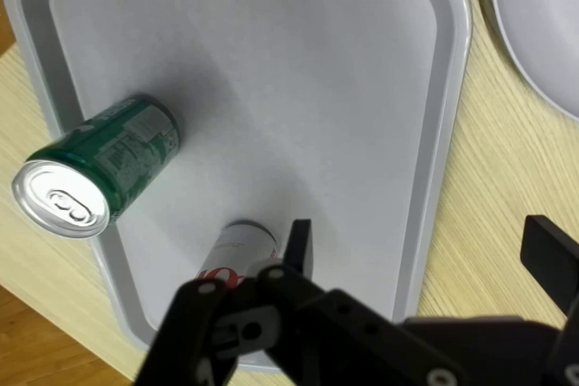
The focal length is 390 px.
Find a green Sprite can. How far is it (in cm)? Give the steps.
Position in the image: (114, 145)
Edge pixels: (29, 216), (177, 125)
Size in pixels = √((177 - 29)² + (216 - 125)²) = 174 px
Physical size ≈ 11.0 cm
Depth = focal length × physical size / size in pixels = 390 × 11.0 / 174 = 24.7 cm
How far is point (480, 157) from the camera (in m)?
0.31
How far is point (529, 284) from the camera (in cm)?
36.5
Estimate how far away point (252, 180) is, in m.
0.33
